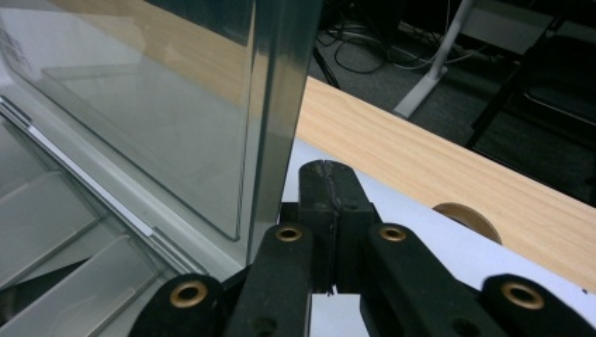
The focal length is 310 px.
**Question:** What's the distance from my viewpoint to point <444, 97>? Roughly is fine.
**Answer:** About 140 centimeters.

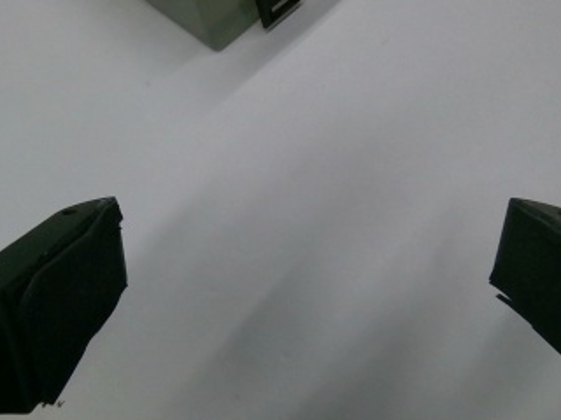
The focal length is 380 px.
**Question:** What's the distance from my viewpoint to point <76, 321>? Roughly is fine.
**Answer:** About 7 centimeters.

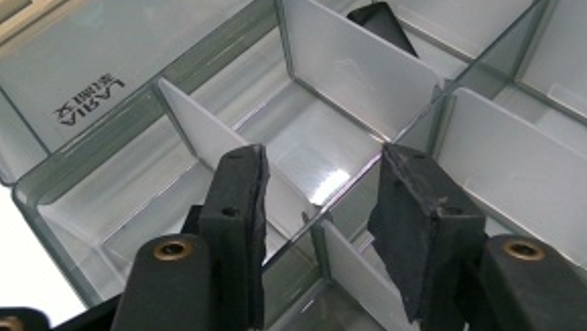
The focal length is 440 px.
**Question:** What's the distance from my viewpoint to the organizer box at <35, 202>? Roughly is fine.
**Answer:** About 11 centimeters.

